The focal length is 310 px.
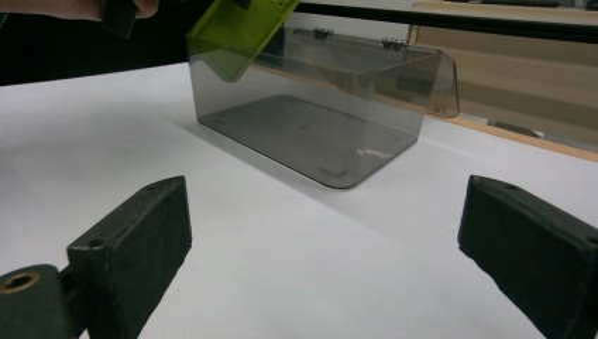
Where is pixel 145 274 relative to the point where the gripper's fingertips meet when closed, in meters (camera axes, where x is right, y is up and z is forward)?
(-0.043, -0.017, -0.044)

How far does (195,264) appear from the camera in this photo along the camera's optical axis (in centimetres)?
18.5

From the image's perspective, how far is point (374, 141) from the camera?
259mm

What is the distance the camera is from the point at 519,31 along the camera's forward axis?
2.929 ft

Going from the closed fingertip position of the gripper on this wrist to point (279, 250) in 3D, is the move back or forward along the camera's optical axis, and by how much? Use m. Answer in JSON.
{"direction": "forward", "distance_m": 0.085}

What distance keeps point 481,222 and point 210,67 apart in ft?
0.942

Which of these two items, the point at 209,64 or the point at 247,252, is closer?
the point at 247,252

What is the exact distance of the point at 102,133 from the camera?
1.103 ft

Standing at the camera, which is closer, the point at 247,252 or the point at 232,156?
the point at 247,252

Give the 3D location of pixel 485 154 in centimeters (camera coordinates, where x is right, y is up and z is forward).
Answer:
(20.3, 1.6, 33.1)

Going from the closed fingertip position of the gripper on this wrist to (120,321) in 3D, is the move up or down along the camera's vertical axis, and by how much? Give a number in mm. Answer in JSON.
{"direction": "down", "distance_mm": 23}

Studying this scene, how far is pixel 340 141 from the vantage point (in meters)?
0.237

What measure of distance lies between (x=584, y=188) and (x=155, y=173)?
0.389 m

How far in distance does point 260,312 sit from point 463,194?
0.200 metres

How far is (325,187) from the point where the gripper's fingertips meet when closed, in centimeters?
15.2

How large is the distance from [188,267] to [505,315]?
0.179 m

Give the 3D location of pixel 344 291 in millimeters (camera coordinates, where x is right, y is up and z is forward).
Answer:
(26, -69, 173)

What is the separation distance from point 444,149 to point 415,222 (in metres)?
0.147

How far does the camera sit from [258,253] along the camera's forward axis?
196 millimetres

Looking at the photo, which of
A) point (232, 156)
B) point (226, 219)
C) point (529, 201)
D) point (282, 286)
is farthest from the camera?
point (232, 156)

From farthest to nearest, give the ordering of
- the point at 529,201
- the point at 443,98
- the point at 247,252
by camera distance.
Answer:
the point at 443,98
the point at 247,252
the point at 529,201

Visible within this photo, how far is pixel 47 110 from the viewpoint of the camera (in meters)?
0.384

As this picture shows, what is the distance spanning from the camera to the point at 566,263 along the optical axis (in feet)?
0.207

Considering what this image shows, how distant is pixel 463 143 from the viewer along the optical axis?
1.156 ft

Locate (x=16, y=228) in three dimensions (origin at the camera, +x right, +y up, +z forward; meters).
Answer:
(-0.190, -0.040, 0.205)

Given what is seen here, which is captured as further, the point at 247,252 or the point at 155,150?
the point at 155,150

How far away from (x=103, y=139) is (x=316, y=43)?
11.14 inches
